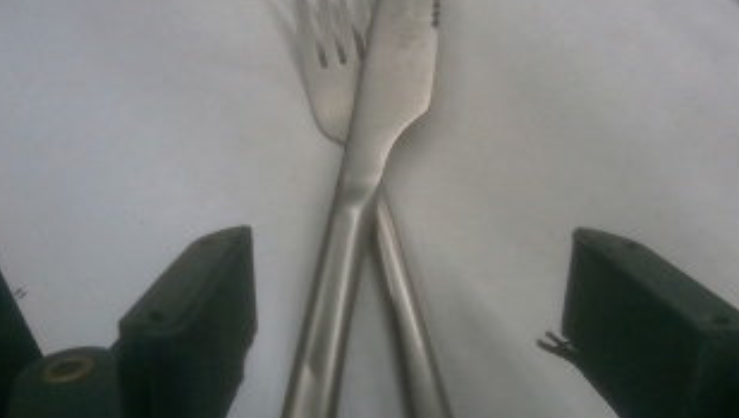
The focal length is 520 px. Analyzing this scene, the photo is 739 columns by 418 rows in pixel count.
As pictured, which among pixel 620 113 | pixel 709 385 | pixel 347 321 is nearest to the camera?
pixel 709 385

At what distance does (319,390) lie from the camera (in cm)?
12.5

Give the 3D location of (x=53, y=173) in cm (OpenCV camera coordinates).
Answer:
(-9.1, -1.0, 14.8)

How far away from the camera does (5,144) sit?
0.151 meters

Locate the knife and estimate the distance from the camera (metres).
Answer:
(383, 106), 0.147 metres

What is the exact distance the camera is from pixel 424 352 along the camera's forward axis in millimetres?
128

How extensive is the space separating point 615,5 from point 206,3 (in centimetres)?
13.0

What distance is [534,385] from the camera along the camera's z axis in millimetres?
129

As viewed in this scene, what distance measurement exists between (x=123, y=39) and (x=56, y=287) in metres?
0.079

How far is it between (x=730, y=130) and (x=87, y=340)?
0.619ft

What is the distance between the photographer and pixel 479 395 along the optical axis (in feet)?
0.420

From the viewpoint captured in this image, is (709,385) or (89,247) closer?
(709,385)

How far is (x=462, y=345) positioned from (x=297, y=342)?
1.65 inches

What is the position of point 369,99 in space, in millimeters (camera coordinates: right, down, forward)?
(0, -31, 149)

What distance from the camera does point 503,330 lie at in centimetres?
13.3

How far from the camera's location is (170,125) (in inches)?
6.02

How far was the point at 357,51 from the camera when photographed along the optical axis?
0.530 ft

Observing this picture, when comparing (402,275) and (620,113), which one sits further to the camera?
(620,113)
